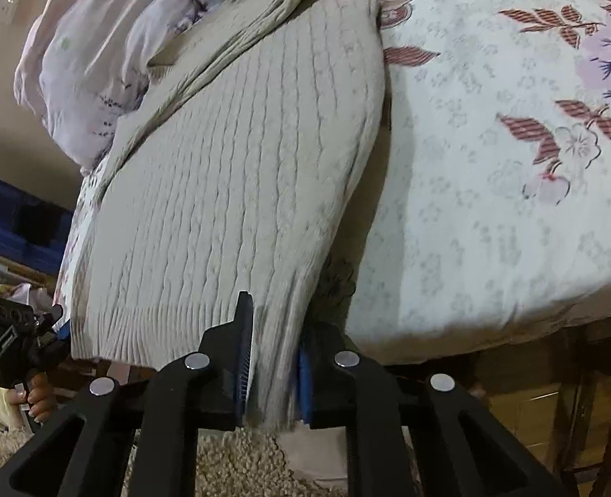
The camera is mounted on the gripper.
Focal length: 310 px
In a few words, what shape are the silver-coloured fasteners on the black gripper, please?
Small and round
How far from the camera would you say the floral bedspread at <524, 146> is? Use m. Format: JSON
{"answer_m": 0.089}
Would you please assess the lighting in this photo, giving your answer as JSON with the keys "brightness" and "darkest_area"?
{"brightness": "somewhat dim", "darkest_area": "the space beneath the bed and around the gripper"}
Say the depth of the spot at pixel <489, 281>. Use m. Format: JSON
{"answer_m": 0.087}
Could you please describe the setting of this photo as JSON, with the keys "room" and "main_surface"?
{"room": "bedroom", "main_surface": "bed with a floral cover"}
